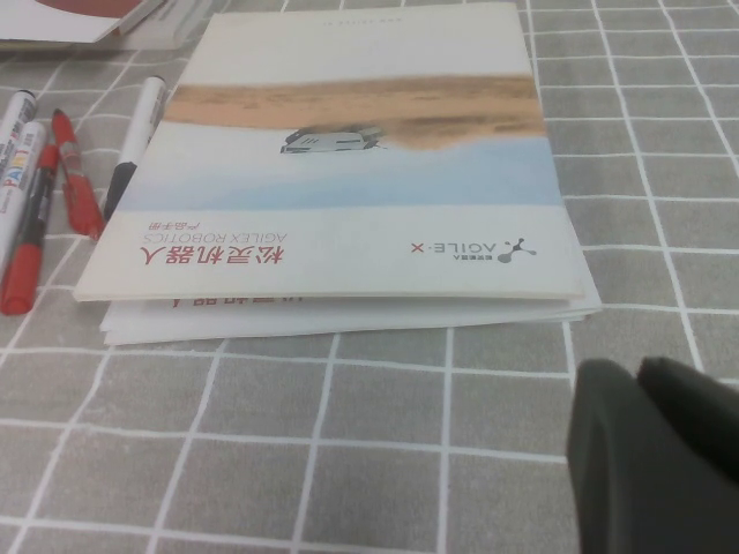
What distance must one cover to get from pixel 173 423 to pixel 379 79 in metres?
0.244

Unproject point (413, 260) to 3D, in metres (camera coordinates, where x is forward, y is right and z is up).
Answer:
(0.299, 0.023, 0.011)

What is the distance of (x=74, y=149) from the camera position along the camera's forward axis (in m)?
0.417

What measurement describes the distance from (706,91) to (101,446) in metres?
0.383

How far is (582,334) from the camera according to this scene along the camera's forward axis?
288 mm

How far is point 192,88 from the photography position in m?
0.430

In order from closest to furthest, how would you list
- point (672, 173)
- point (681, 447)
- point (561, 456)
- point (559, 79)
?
point (681, 447), point (561, 456), point (672, 173), point (559, 79)

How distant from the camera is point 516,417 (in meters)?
0.261

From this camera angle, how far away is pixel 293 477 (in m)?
0.251

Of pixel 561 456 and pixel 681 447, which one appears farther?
pixel 561 456

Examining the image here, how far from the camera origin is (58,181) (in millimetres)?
403

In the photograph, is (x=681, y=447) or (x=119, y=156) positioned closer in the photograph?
(x=681, y=447)

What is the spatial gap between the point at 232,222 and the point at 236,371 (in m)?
0.076

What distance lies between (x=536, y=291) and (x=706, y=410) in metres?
0.186

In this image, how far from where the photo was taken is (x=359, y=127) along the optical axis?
381 mm

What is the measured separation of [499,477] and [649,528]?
6.94 inches

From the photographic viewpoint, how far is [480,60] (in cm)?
42.4

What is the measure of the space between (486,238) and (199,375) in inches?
5.36

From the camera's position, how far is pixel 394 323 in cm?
29.6

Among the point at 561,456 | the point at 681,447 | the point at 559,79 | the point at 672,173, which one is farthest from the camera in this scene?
the point at 559,79

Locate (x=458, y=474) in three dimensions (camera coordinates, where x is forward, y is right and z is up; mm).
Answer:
(246, 35, -67)

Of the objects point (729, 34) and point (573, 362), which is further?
point (729, 34)

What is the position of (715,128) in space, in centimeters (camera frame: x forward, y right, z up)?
(38.9, 19.6, 8.7)
